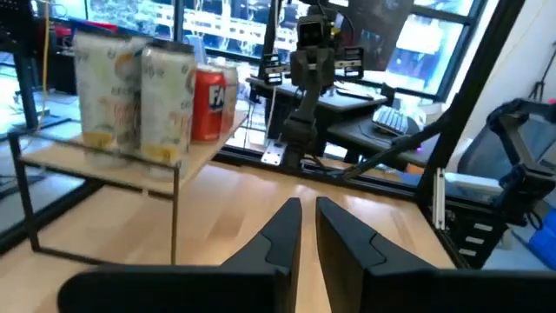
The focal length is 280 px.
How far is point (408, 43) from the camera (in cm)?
335.4
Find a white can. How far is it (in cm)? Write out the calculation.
Location: (168, 56)
Opposite edges: (167, 163), (168, 41)
Size in the image = sqrt((168 - 167)**2 + (163 - 41)**2) = 122 px
Actual size ~ 13.7 cm
Distance = focal length * actual size / size in the image = 280 * 13.7 / 122 = 31.4 cm
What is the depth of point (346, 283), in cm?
6.9
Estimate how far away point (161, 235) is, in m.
0.466
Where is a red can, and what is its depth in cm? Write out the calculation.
Location: (209, 81)
Opposite edges: (205, 141), (211, 67)
Size in the image = sqrt((211 - 205)**2 + (141 - 67)**2) = 74 px
Actual size ~ 11.7 cm
Distance = focal length * actual size / size in the image = 280 * 11.7 / 74 = 44.3 cm
